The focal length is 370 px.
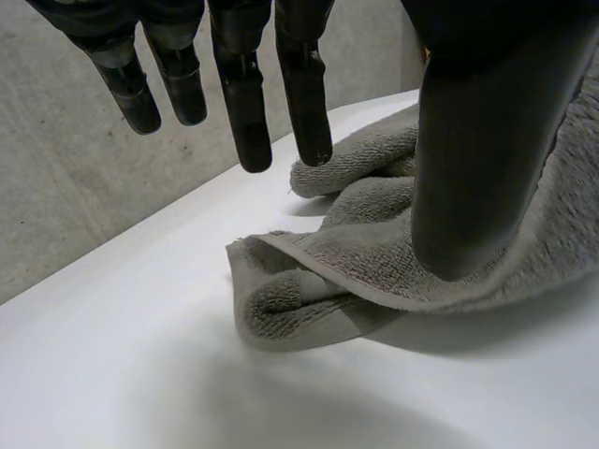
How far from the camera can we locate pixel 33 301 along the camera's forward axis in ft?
1.586

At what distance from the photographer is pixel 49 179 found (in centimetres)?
55.0

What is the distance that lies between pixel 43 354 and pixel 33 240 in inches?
10.79

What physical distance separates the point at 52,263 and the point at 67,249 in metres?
0.029

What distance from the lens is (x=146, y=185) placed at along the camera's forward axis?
65.4 cm

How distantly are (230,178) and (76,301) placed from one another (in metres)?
0.354

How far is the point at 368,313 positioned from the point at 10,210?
54.3 centimetres

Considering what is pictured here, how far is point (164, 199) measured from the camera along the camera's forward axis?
67.6 cm

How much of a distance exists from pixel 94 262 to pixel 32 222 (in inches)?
4.25

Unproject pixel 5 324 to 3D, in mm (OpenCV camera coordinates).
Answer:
(-363, 119, 447)

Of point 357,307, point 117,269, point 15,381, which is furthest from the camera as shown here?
point 117,269

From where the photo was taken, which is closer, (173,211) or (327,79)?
(173,211)

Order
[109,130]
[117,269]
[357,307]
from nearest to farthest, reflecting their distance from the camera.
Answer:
[357,307]
[117,269]
[109,130]

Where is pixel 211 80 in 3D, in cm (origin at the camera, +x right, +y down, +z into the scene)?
(-17.7, -29.3, 73.1)

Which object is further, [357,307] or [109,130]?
[109,130]

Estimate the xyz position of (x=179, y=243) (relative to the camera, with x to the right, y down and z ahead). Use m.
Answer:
(-0.162, 0.021, 0.490)

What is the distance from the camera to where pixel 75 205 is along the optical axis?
0.577 meters

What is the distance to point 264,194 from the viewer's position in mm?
550

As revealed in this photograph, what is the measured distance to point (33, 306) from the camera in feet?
1.540

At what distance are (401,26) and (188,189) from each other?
93.3cm

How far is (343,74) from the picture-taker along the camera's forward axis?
1.008 meters

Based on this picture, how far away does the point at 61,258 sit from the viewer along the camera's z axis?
1.860 feet

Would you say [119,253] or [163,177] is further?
[163,177]
